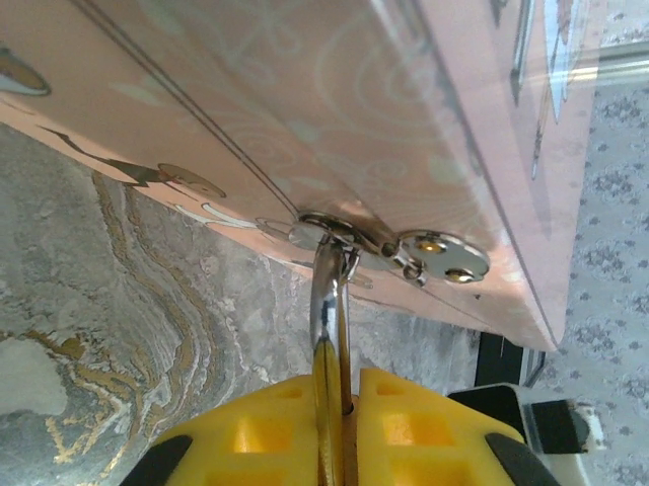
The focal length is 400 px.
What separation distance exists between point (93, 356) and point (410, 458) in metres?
0.078

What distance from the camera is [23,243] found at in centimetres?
8.1

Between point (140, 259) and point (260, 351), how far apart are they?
58mm

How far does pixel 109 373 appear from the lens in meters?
0.098

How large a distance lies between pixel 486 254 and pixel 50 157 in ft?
0.293

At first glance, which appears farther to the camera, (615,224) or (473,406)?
(615,224)

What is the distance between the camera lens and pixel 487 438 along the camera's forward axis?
6.1cm

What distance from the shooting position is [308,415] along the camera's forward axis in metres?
0.069

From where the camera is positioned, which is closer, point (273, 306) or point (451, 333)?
point (273, 306)

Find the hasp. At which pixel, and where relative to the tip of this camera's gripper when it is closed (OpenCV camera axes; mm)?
(436, 253), offset (17, -33, -23)

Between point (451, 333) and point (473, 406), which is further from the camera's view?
point (451, 333)

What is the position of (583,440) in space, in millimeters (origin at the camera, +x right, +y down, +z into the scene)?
(117, 91, 181)

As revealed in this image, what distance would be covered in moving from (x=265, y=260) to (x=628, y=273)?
62.2cm

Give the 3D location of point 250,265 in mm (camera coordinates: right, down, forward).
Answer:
(-26, 7, 134)

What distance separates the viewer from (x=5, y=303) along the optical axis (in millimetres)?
79

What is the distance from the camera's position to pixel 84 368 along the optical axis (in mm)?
93

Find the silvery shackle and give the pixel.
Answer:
[331,289]

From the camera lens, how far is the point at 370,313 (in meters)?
0.206

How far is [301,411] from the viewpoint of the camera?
7.1 cm
